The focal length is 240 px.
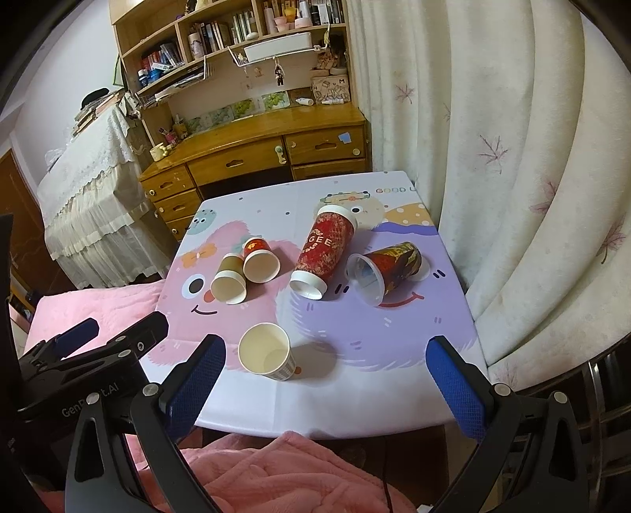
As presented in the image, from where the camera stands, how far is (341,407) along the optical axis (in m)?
0.33

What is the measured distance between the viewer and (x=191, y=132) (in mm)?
1344

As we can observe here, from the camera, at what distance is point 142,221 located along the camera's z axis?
1165 mm

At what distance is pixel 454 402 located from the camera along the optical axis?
0.260 feet

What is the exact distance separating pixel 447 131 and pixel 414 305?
0.40 m

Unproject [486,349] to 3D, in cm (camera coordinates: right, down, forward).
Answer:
(27.1, 13.2, 32.2)

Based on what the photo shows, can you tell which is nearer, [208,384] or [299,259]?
[208,384]

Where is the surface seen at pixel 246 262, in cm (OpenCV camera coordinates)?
(-15.2, -1.5, 45.0)

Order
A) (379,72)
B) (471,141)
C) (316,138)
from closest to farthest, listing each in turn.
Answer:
1. (471,141)
2. (379,72)
3. (316,138)

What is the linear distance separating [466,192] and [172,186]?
133.4 cm

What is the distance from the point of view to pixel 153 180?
1018mm

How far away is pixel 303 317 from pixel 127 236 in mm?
1466

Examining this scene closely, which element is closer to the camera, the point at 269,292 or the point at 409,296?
the point at 409,296

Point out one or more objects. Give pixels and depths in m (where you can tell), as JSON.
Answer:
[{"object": "white paper cup", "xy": [266, 351], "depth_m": 0.368}, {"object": "clear-rimmed red cup", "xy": [385, 272]}, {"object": "brown cup", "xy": [229, 278], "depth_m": 0.433}, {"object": "tall red cup", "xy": [325, 253], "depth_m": 0.430}, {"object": "small red cup", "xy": [258, 259], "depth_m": 0.459}]

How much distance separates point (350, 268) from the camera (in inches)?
17.31

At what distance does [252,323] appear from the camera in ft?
1.44

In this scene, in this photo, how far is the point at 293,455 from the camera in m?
0.23

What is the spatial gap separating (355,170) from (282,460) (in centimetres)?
114.4
